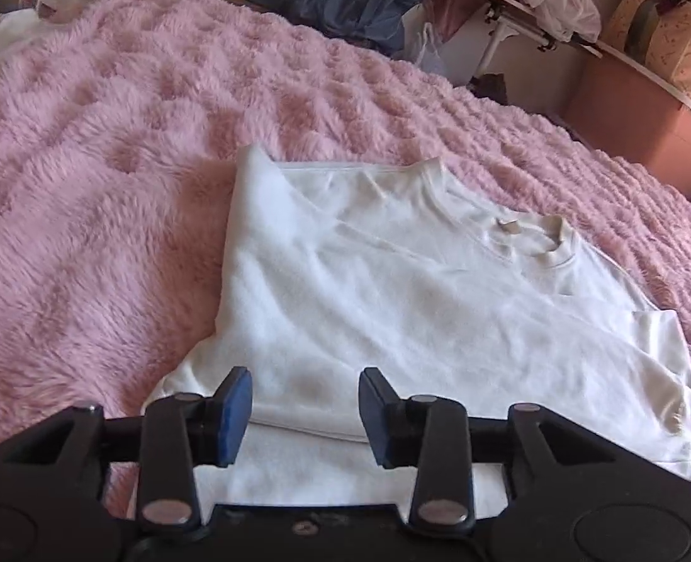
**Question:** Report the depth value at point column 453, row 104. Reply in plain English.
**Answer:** The camera is 71.8 cm from point column 453, row 104.

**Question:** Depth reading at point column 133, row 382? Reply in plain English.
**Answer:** Estimated at 20.2 cm.

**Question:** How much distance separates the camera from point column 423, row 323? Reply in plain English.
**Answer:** Somewhere near 30.3 cm.

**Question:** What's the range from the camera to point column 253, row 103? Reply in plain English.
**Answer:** It's about 43.7 cm away.

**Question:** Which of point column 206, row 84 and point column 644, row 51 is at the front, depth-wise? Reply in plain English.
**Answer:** That would be point column 206, row 84.

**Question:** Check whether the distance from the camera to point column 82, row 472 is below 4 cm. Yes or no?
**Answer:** No

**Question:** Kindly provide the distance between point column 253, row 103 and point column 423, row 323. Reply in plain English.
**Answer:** Around 28.3 cm.

